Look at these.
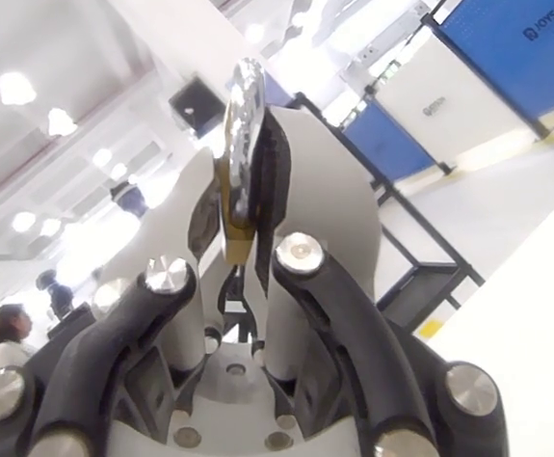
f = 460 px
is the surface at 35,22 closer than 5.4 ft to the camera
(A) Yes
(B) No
(B)
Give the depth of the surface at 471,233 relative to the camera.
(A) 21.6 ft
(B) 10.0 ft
(B)
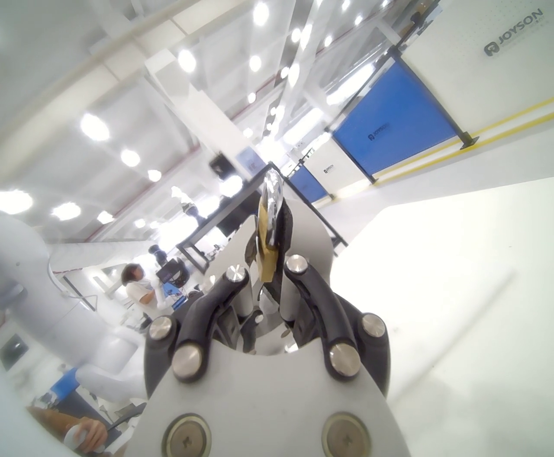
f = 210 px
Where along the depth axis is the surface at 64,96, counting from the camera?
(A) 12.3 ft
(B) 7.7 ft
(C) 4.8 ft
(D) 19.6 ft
(B)
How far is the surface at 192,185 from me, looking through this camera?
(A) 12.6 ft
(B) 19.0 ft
(B)
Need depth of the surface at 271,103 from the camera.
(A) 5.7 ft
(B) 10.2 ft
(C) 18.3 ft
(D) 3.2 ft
(C)
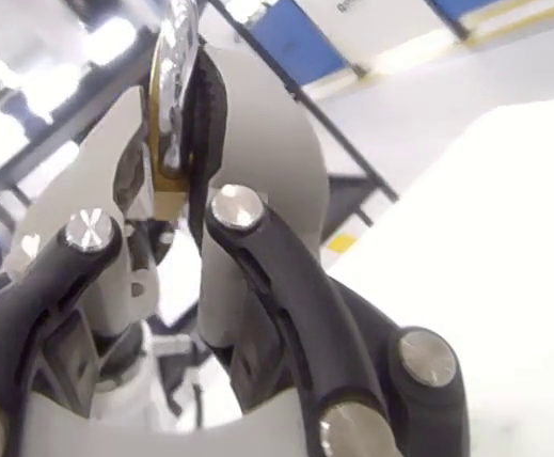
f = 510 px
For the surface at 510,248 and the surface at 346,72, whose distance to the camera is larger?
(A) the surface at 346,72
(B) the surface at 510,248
(A)
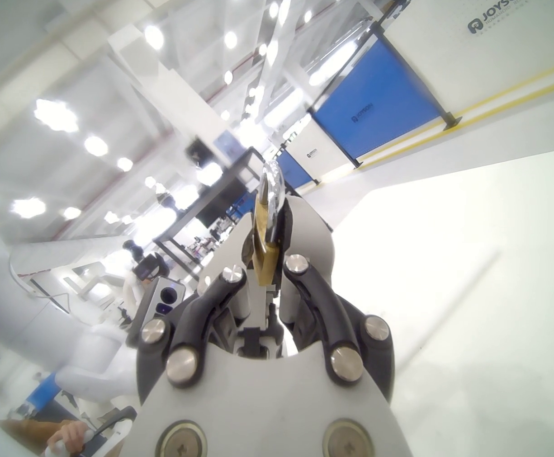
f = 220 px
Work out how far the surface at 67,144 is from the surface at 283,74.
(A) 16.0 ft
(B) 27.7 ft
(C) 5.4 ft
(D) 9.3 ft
(A)
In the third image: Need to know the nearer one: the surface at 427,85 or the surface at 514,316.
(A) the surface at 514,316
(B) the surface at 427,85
(A)
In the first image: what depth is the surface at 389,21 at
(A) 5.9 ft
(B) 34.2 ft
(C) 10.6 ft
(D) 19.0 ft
(D)
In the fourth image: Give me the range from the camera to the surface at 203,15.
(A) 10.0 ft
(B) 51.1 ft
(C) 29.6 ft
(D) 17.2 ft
(A)
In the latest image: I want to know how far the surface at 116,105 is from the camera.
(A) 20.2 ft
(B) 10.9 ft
(B)
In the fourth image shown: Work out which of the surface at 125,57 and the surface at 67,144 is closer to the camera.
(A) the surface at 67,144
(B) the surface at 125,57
(B)
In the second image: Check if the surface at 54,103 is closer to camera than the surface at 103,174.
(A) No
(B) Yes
(B)
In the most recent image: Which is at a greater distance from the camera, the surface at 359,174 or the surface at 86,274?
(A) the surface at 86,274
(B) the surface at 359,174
(A)
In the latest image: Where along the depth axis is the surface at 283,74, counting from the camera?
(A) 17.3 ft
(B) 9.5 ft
(A)
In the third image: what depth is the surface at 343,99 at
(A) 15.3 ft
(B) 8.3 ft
(A)
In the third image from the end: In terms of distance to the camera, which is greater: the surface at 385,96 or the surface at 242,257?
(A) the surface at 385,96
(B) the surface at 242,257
(A)
